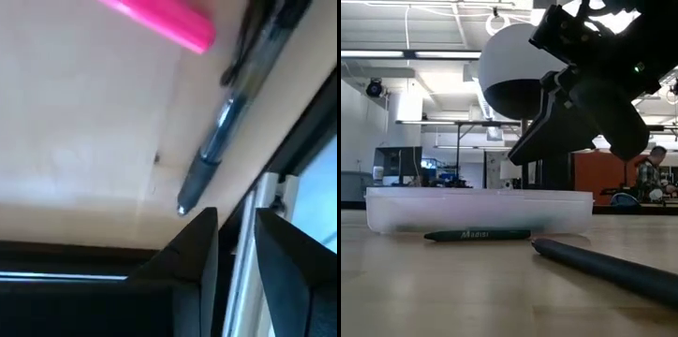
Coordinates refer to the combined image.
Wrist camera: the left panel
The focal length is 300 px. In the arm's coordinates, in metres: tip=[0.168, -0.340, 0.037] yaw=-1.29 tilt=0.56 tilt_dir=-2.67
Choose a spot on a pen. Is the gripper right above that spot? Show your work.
Pen: pixel (211, 154)
Spot straight below the gripper: (227, 157)
Offset right in the picture ~ -0.007 m
Offset up in the picture ~ 0.003 m
Picture right, in the arm's axes = (cos(yaw), sin(yaw)) = (cos(-1.29), sin(-1.29)) = (0.277, -0.961)
Picture up, in the arm's axes = (-sin(yaw), cos(yaw)) = (0.961, 0.277)
Move = offset right * picture right + offset up * picture up = -0.007 * (0.277, -0.961) + 0.003 * (0.961, 0.277) = (0.001, 0.008) m
Target = tip + move = (0.168, -0.340) + (0.001, 0.008) = (0.169, -0.332) m
Length of the move = sqrt(0.001**2 + 0.008**2) = 0.008 m
Lined up (within 0.02 m)? 0.008 < 0.02, so yes
